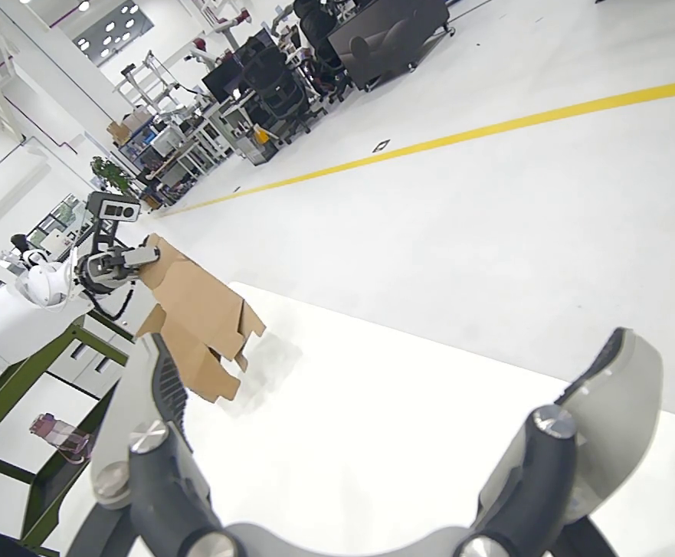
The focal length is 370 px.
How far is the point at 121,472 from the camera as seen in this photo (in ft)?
0.255

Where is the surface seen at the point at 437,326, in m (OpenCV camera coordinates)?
(0.342, 0.164, 1.247)

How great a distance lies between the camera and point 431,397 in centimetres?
34.4

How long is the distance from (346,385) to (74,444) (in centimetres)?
114.9

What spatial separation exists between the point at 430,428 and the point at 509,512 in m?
0.287

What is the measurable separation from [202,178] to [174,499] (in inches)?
243.08

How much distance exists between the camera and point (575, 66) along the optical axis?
1846 mm

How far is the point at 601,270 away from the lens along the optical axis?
992 millimetres

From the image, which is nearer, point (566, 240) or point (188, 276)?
point (188, 276)

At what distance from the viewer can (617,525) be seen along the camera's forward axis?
7.57 inches

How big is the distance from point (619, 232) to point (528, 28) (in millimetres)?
2311

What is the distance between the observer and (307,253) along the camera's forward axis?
2.295 meters

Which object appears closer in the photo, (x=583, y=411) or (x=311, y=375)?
(x=583, y=411)

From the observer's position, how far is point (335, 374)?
45.3 centimetres

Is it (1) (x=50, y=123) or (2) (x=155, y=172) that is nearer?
(2) (x=155, y=172)

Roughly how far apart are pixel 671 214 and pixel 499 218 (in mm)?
575

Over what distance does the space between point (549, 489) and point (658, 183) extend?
1442 millimetres

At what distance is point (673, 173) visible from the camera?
3.433 feet

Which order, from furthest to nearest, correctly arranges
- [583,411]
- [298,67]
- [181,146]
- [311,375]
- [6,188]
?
[6,188] > [181,146] > [298,67] > [311,375] > [583,411]

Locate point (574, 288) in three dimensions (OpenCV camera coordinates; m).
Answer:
(0.691, 0.025, 1.009)

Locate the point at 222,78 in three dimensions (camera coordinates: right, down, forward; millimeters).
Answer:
(-1167, -2006, 3824)

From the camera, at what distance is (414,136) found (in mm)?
2492

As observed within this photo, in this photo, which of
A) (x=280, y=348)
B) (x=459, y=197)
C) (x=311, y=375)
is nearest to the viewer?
(x=311, y=375)
